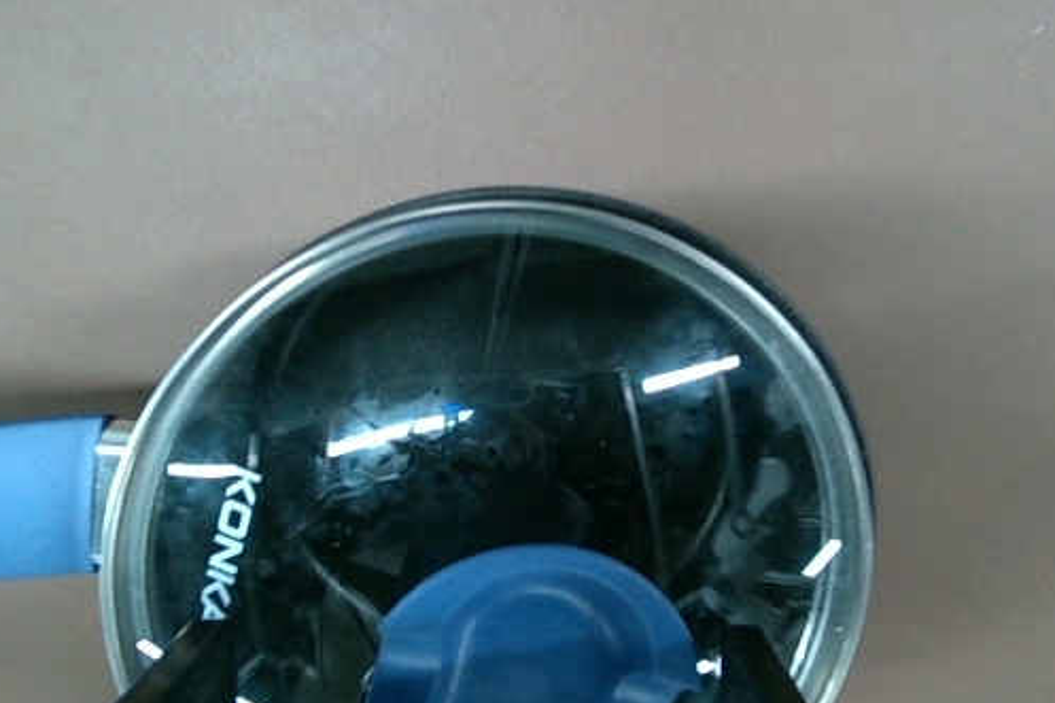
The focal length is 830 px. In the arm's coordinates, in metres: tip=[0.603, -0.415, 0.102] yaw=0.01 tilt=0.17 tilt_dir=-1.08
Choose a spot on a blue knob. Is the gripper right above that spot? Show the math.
Blue knob: pixel (527, 691)
Spot straight below the gripper: (481, 639)
Gap right in the image: about 0.007 m
Gap up in the image: about 0.006 m, ignoring height (the point only appears below the landing spot because of the viewpoint)
Image right, in the arm's axes = (cos(yaw), sin(yaw)) = (cos(0.01), sin(0.01)) = (1.000, 0.010)
Image up, in the arm's axes = (-sin(yaw), cos(yaw)) = (-0.010, 1.000)
Move = gap right * image right + gap up * image up = 0.007 * (1.000, 0.010) + 0.006 * (-0.010, 1.000) = (0.007, 0.006) m
New position = tip + move = (0.603, -0.415) + (0.007, 0.006) = (0.610, -0.409) m
Distance to move = sqrt(0.007^2 + 0.006^2) = 0.009 m
Lined up (within 0.02 m)? 0.009 < 0.02, so yes
